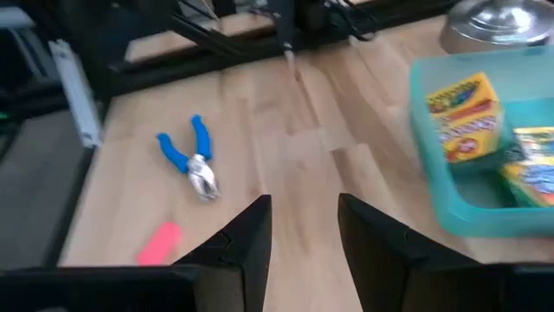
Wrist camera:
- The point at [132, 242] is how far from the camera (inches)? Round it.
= 12
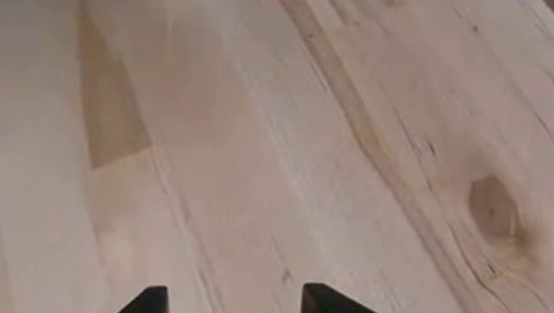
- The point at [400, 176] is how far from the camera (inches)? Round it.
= 10
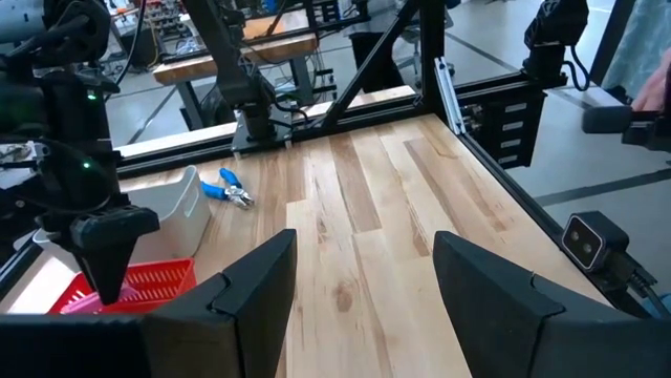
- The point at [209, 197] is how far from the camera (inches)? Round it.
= 24
